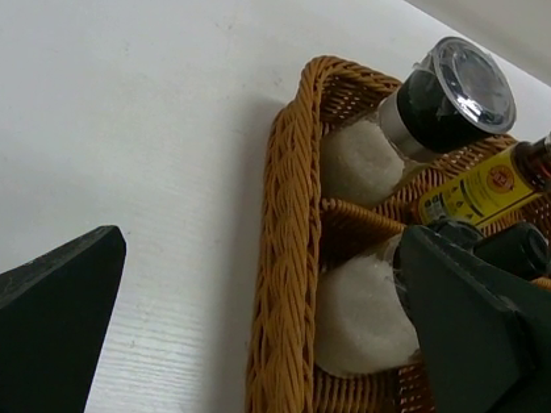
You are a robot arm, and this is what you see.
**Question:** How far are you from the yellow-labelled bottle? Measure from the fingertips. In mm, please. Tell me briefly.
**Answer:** 238 mm from the fingertips.

